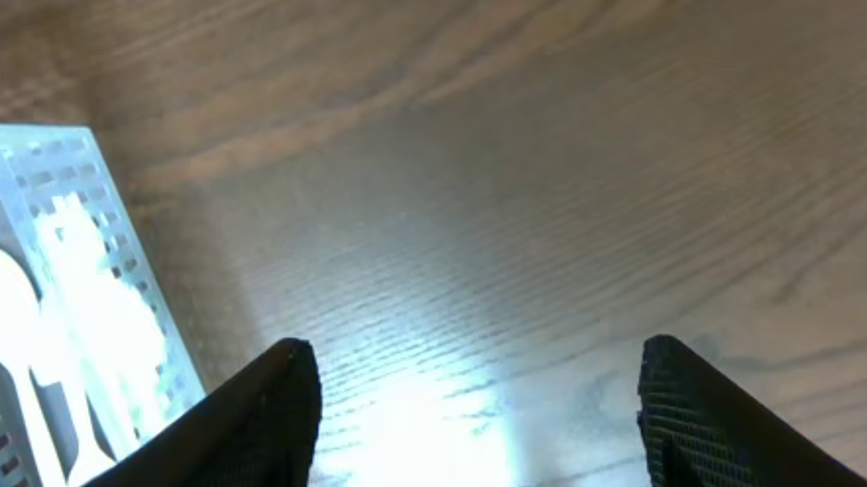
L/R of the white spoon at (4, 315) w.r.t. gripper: left
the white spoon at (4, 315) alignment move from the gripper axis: left: 0.26 meters; down: 0.15 meters
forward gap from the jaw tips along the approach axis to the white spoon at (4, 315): 0.20 meters
